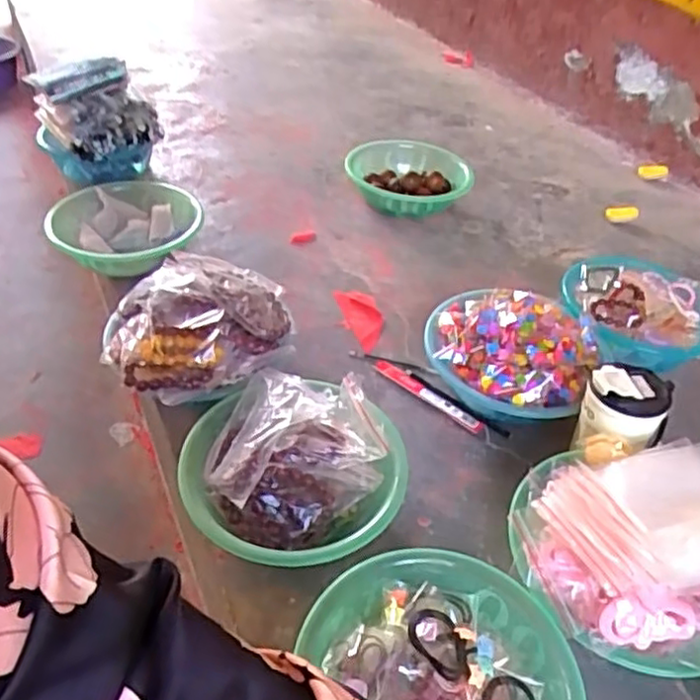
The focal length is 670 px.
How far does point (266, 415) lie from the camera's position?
73.5cm

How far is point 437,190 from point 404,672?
0.940 m

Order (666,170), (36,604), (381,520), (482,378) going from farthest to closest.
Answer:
(666,170) → (482,378) → (381,520) → (36,604)

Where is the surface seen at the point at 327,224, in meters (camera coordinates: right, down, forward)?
(-0.042, -0.239, 1.271)

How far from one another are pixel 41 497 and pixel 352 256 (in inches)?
36.53

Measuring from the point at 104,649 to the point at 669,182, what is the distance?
148.3 centimetres

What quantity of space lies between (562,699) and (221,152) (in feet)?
4.379

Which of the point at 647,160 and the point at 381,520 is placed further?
the point at 647,160

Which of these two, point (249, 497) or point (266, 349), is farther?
point (266, 349)

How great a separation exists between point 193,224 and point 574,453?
0.749 metres

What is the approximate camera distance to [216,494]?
27.69 inches

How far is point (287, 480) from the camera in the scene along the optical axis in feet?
2.327

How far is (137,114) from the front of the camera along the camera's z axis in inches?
51.97

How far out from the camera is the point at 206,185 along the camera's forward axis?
4.654 feet

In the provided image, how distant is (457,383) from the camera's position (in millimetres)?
853

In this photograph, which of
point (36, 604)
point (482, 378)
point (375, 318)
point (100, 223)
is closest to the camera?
point (36, 604)

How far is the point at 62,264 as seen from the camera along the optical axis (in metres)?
1.431

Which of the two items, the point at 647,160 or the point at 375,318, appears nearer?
the point at 375,318

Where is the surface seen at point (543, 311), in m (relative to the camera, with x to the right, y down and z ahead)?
(0.253, -0.050, 0.872)

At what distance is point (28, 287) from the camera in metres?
1.392

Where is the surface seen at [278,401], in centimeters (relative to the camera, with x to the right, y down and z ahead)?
(-8.1, 5.9, 75.7)

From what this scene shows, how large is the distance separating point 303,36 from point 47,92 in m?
1.242

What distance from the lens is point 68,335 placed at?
4.122 feet
